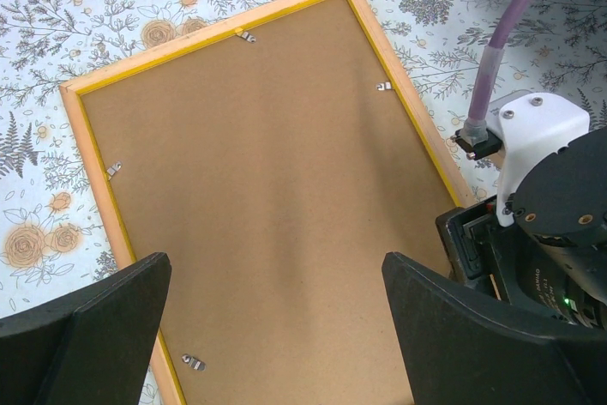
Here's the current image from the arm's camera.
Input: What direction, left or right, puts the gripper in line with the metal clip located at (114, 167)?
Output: left
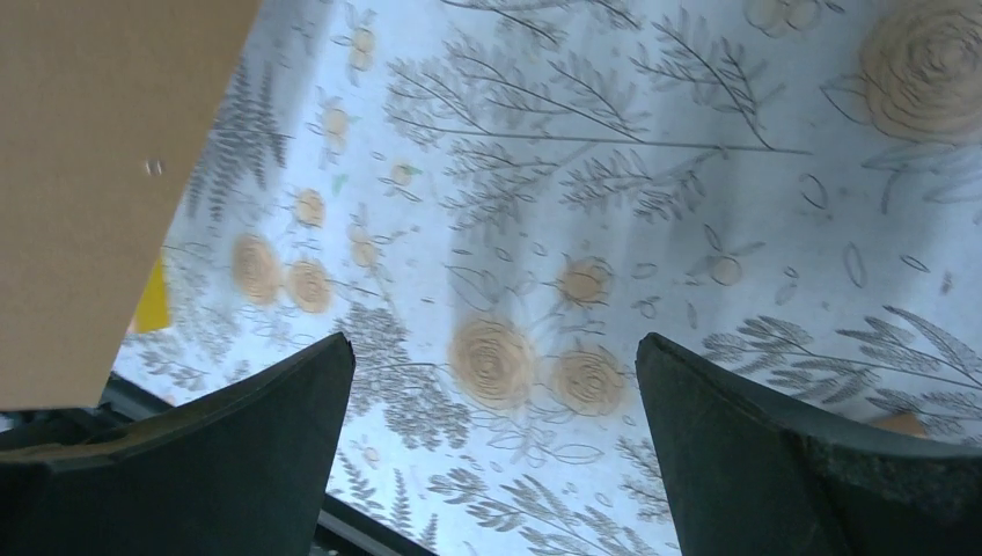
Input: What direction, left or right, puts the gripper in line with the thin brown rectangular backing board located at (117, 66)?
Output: left
